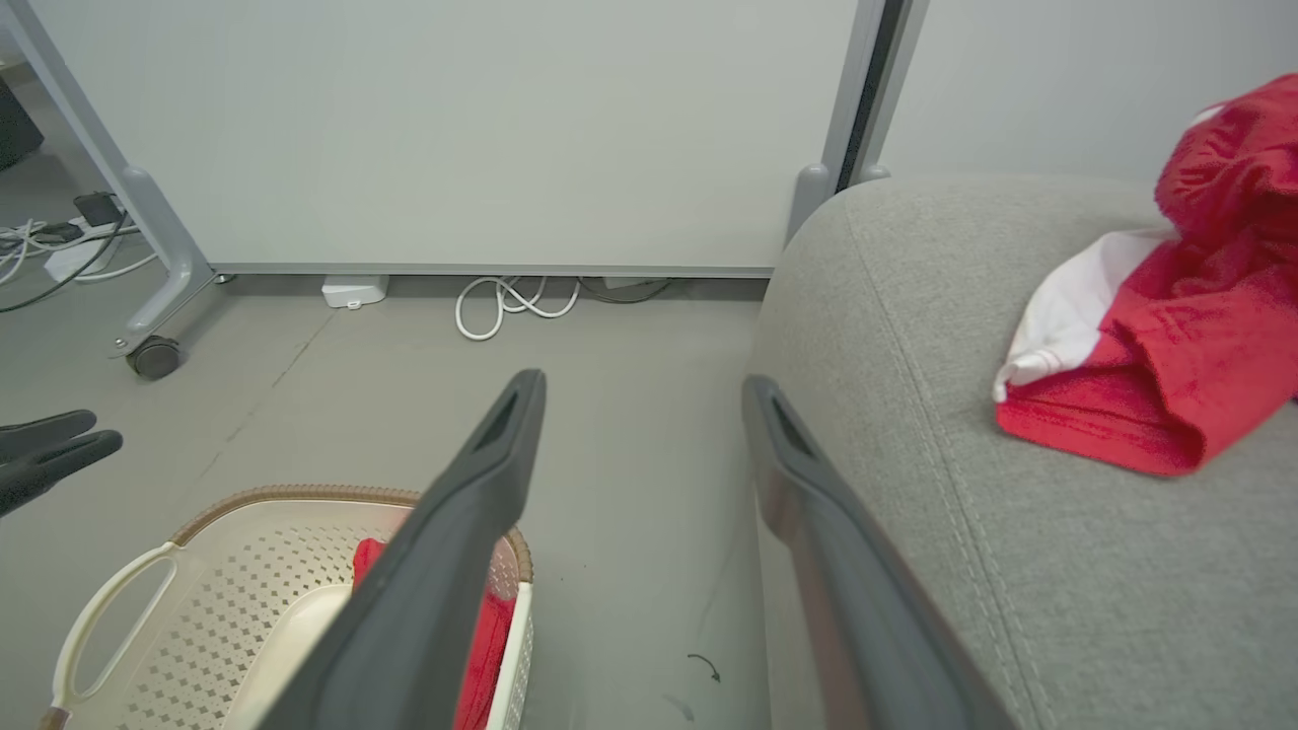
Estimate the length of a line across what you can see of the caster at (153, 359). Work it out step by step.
Real size ≈ 6.6 cm
Edges: (137, 373), (176, 341)
Size in the image = √((176 - 137)² + (373 - 341)²) = 50 px
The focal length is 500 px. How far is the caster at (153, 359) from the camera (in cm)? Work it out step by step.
Depth = focal length · real size / size in the image = 500 · 6.6 / 50 = 66.0 cm
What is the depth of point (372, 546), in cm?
37.6
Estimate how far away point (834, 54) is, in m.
0.547
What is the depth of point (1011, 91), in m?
0.561
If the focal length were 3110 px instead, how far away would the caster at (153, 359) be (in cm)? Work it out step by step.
Depth = focal length · real size / size in the image = 3110 · 6.6 / 50 = 410.5 cm
